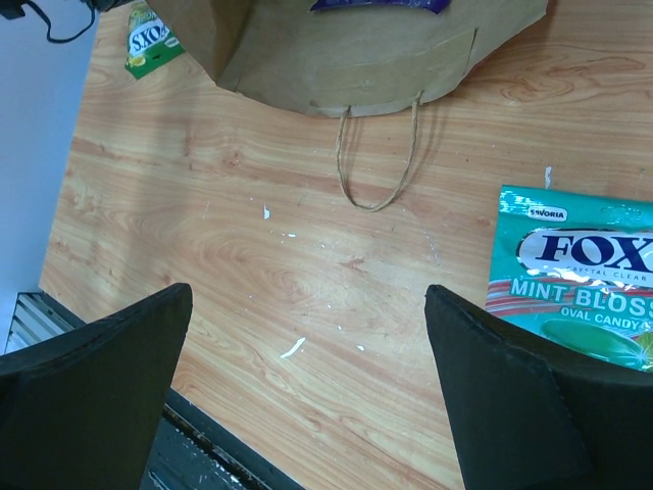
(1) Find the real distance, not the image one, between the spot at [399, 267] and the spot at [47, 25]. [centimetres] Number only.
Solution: 72.1
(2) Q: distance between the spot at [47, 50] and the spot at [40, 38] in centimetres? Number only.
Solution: 1.9
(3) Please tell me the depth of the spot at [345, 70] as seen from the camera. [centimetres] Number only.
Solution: 36.7
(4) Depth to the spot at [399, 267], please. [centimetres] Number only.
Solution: 32.1
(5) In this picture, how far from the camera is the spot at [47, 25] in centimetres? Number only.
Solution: 64.9
